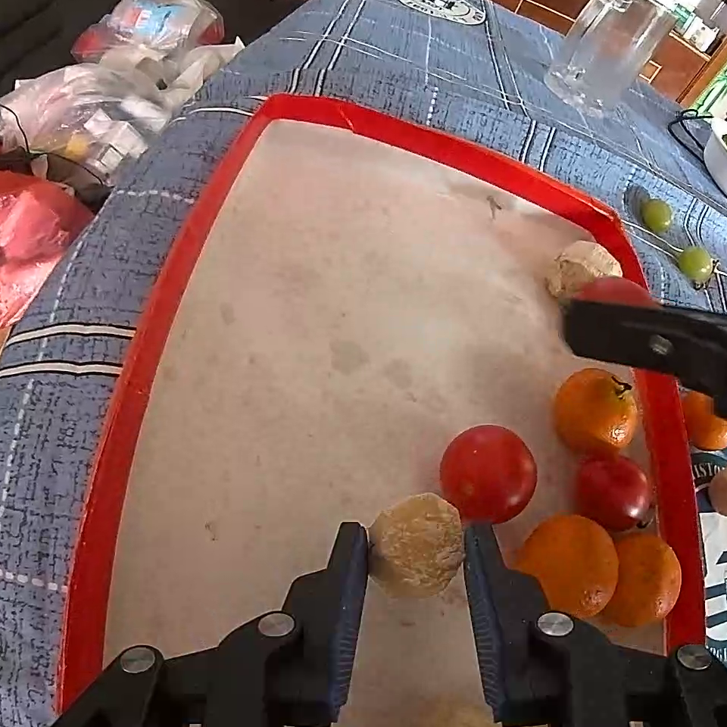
- If this image were projected onto a thin screen and watched from behind the screen, would the red tomato near (487,473) appear to the right or left of the smaller red fruit near (613,492)?
A: right
B: left
- A
- To push the beige lumpy fruit near (416,555) away from the smaller red fruit near (613,492), should I put my hand on the left or right side of the beige lumpy fruit near (416,555), as seen from the camera?
A: right
B: left
- A
